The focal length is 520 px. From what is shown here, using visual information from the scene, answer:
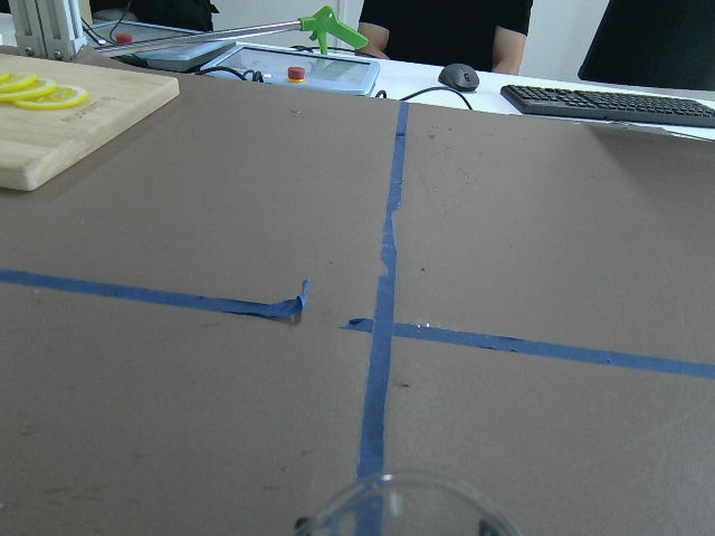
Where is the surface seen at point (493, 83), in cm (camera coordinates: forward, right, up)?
(113.1, 29.4, 40.1)

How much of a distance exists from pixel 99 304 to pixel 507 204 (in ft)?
0.948

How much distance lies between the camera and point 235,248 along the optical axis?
310 millimetres

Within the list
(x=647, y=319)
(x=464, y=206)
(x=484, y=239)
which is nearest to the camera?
(x=647, y=319)

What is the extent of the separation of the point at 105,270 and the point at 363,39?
96.7 centimetres

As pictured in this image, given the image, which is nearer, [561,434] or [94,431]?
[94,431]

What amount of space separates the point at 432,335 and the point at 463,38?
1.382 meters

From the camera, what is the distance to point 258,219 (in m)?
0.341

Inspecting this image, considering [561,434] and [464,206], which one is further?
[464,206]

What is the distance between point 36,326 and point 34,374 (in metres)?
0.032

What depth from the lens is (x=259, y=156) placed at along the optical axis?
42.6cm

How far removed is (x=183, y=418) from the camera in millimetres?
206

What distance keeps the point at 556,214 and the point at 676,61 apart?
0.397 metres

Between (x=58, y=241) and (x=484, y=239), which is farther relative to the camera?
(x=484, y=239)

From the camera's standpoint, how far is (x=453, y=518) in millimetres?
182

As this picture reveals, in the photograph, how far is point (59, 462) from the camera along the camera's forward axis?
7.26 inches

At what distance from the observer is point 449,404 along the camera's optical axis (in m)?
0.226

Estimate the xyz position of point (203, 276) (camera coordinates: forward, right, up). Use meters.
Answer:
(0.285, -0.085, -0.006)

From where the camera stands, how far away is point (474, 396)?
0.231m

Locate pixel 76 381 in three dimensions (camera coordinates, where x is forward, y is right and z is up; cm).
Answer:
(21.5, -11.8, -4.8)

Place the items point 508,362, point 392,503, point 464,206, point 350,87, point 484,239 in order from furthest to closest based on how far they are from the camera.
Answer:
point 350,87
point 464,206
point 484,239
point 508,362
point 392,503

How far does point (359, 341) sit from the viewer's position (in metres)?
0.254

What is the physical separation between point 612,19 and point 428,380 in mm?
539
